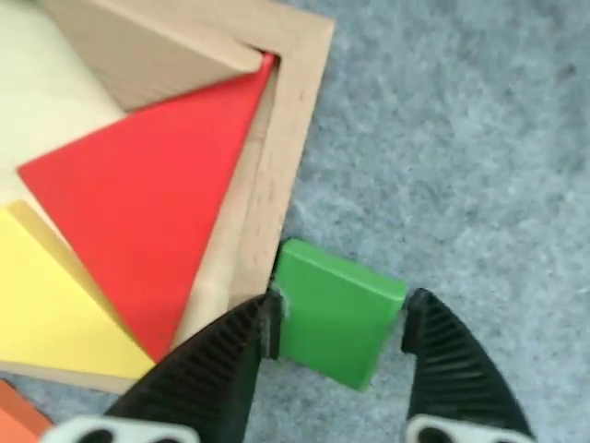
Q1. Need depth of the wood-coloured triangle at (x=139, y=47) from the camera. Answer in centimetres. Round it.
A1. approx. 9 cm

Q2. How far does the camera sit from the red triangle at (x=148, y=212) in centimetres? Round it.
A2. approx. 10 cm

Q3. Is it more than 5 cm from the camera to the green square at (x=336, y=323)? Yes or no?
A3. yes

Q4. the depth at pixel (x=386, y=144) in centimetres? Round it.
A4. approx. 10 cm

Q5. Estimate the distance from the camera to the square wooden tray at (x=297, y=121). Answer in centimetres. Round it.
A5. approx. 9 cm

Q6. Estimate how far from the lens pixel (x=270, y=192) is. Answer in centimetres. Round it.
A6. approx. 10 cm

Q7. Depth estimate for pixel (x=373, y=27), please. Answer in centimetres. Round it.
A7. approx. 9 cm

